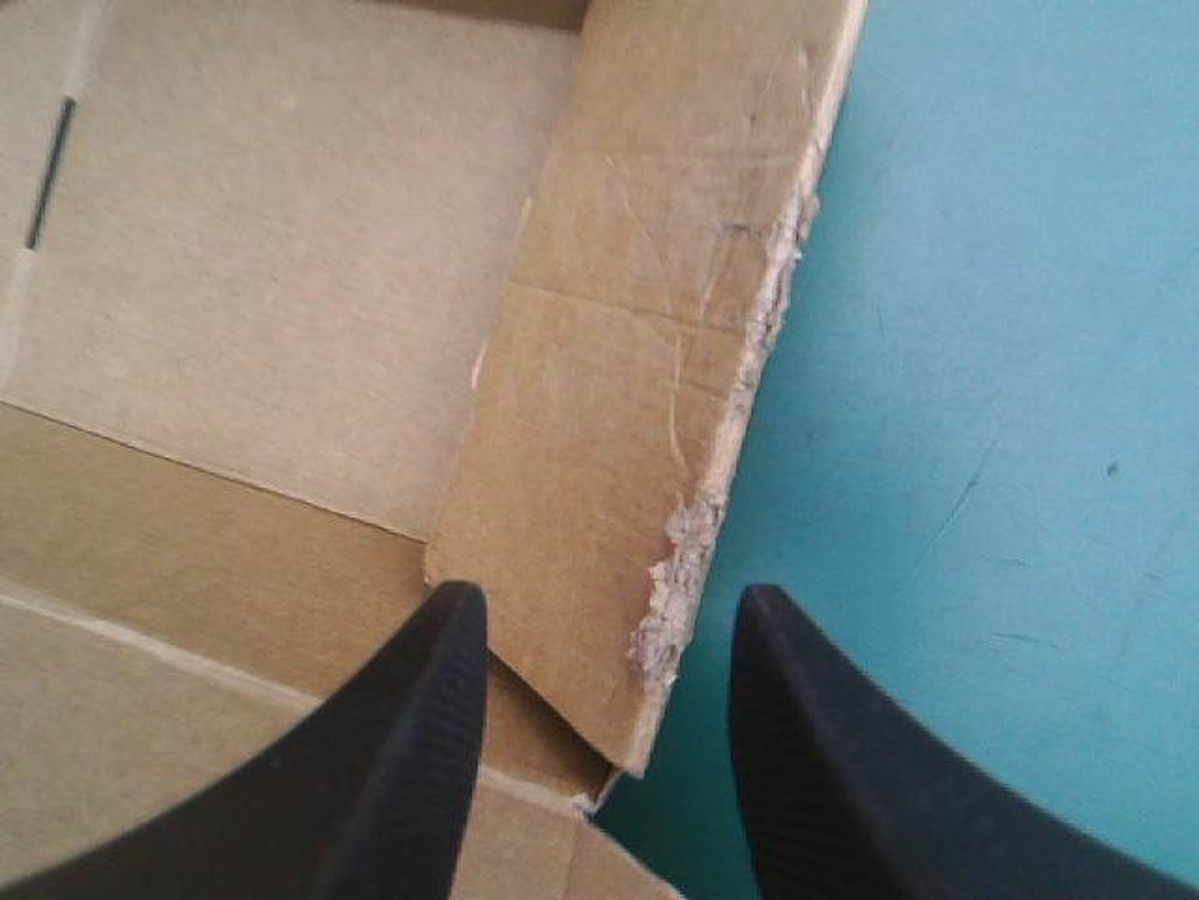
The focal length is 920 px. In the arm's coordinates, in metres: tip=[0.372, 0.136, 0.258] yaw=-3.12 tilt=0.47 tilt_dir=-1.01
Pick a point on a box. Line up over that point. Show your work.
Box: at (398, 295)
Spot straight below the gripper: (740, 529)
Offset right in the picture: about -0.119 m
Offset up in the picture: about 0.077 m
Picture right, in the arm's axes = (cos(yaw), sin(yaw)) = (cos(-3.12), sin(-3.12)) = (-1.000, -0.022)
Picture up, in the arm's axes = (-sin(yaw), cos(yaw)) = (0.022, -1.000)
Move = offset right * picture right + offset up * picture up = -0.119 * (-1.000, -0.022) + 0.077 * (0.022, -1.000) = (0.121, -0.074) m
Target = tip + move = (0.372, 0.136) + (0.121, -0.074) = (0.493, 0.062) m
Length of the move = sqrt(0.121^2 + (-0.074)^2) = 0.142 m
Lined up before moving (within 0.02 m)? 0.142 >= 0.02, so no
